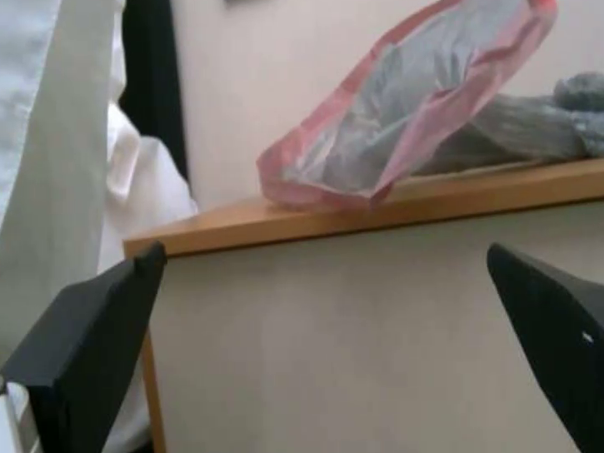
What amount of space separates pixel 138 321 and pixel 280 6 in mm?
574

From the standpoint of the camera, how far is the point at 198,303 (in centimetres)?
32.9

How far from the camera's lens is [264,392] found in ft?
1.07

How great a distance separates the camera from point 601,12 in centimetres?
53.2

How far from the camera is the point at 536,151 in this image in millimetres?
328

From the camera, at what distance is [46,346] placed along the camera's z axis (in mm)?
80

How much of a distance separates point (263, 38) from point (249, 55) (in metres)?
0.03

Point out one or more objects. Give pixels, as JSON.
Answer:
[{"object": "bag", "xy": [421, 107]}]

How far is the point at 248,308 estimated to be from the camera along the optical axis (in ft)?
1.05

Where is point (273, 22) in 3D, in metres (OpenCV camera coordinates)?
(-0.043, -0.229, 0.621)

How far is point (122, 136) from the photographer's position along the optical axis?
459 mm

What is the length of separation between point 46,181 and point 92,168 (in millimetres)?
22

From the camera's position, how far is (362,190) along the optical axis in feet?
0.85

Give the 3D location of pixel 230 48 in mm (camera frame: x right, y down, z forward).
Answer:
(-112, -207, 639)

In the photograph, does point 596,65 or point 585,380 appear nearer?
point 585,380

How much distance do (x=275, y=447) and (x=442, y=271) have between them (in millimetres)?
171

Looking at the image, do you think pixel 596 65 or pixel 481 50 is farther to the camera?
pixel 596 65
